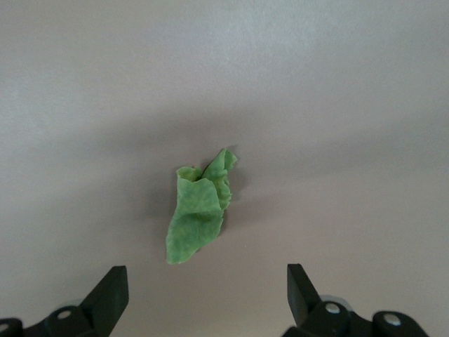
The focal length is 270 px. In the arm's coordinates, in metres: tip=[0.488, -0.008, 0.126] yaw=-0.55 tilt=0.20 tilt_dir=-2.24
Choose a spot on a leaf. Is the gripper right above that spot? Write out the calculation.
Leaf: pixel (203, 193)
Where the gripper would land: (217, 190)
Gap right in the image ≈ -0.014 m
Gap up in the image ≈ -0.003 m
Image right, in the arm's axes = (cos(yaw), sin(yaw)) = (cos(-0.55), sin(-0.55)) = (0.853, -0.523)
Image up, in the arm's axes = (-sin(yaw), cos(yaw)) = (0.523, 0.853)
Move = gap right × image right + gap up × image up = -0.014 × (0.853, -0.523) + (-0.003) × (0.523, 0.853) = (-0.014, 0.005) m
Goal = tip + move = (0.488, -0.008) + (-0.014, 0.005) = (0.474, -0.003) m
Length of the move = √((-0.014)² + 0.005²) = 0.015 m
Lined up (within 0.02 m)? 0.015 < 0.02, so yes
